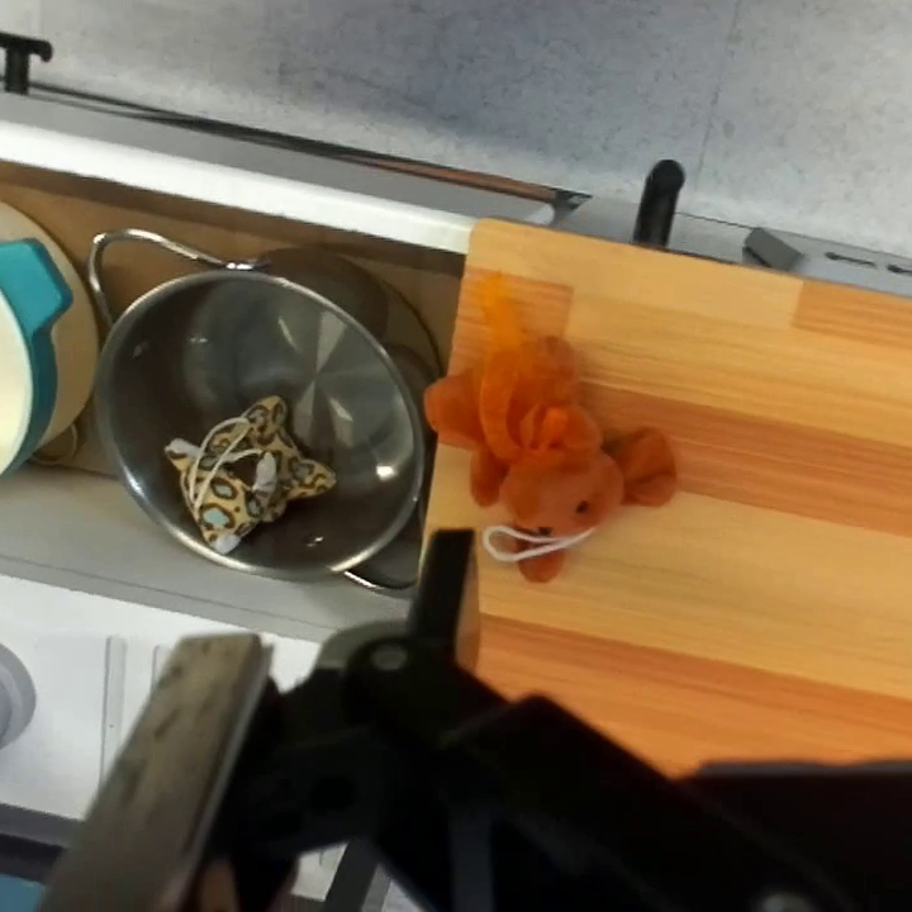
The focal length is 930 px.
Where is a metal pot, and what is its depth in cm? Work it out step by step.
Location: (284, 324)
Endpoints: (236, 568), (272, 252)
Size in pixels = √((272 - 236)² + (568 - 252)²) = 318 px
Actual size ≈ 13.1 cm
Distance from the camera = focal length × actual size / size in pixels = 930 × 13.1 / 318 = 38.3 cm
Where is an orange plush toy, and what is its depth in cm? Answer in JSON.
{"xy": [504, 409], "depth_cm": 30.1}
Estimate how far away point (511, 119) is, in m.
0.828
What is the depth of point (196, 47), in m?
0.862
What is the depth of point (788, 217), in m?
0.813
